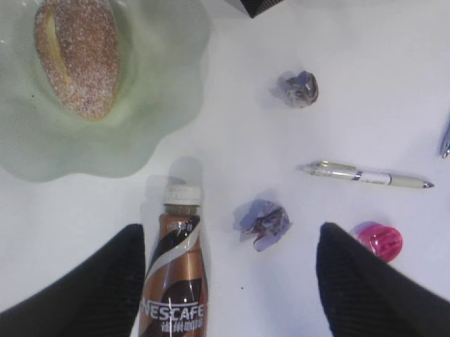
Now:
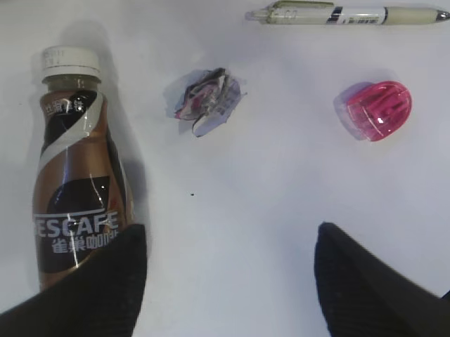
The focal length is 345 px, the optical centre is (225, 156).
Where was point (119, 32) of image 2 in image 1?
[210, 167]
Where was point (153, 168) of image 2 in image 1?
[217, 265]
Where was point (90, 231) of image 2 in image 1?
[187, 318]
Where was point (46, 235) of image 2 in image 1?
[158, 318]
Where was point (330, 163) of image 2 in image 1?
hidden
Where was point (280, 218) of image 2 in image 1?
[302, 313]
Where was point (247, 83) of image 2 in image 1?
[292, 211]
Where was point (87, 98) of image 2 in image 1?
[192, 221]
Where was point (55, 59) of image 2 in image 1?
[178, 194]
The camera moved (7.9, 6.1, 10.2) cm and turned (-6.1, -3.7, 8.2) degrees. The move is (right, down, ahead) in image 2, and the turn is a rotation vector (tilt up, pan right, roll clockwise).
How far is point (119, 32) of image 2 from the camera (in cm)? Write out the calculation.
Same point in image 1: (210, 167)
Lens distortion: small
Without the rotation = (210, 167) rotated by (6.1, 3.7, -8.2) degrees = (231, 131)
Shift in x = 231 - 119 = 112 px
Pixels from centre = 231 - 225 = 6 px
Depth = (focal length * move right - pixels from centre * move ahead) / shift = (345 * 7.9 - 6 * 10.2) / 112 = (2725.5 - 61.2) / 112 = 2664.3 / 112 = 23.8 cm
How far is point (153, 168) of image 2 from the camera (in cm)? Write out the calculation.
Same point in image 1: (217, 265)
Lens distortion: small
Without the rotation = (217, 265) rotated by (6.1, 3.7, -8.2) degrees = (252, 225)
Shift in x = 252 - 153 = 99 px
Pixels from centre = 252 - 225 = 27 px
Depth = (focal length * move right - pixels from centre * move ahead) / shift = (345 * 7.9 - 27 * 10.2) / 99 = (2725.5 - 275.4) / 99 = 2450.1 / 99 = 24.7 cm
